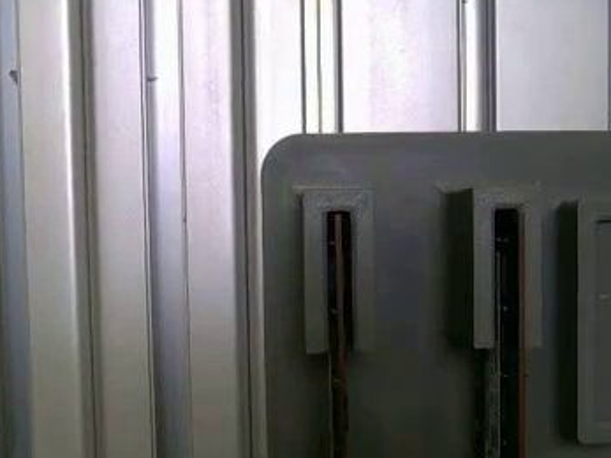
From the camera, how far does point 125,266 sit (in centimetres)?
17.4

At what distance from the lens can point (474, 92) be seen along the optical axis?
178 millimetres

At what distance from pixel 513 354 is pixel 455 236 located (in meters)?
0.03

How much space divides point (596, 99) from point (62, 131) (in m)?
0.13

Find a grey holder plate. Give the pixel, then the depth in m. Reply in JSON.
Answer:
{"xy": [534, 168], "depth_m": 0.169}

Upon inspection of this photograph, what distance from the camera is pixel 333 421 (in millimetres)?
160

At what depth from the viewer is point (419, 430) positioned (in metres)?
0.17

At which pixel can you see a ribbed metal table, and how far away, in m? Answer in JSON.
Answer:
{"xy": [6, 282], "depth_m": 0.173}

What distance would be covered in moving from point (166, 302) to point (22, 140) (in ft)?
0.18

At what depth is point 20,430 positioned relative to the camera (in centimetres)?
17.3

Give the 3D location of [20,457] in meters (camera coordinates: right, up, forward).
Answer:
(-0.072, -0.058, 0.173)

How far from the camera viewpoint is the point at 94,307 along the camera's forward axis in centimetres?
17.4

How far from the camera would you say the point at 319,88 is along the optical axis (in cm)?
17.6

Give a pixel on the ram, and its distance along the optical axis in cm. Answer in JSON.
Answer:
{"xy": [338, 317], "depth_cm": 15.4}

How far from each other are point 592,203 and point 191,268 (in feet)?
0.32

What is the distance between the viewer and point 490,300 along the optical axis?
152mm

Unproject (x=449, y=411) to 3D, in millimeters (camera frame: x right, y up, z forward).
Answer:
(35, -44, 167)
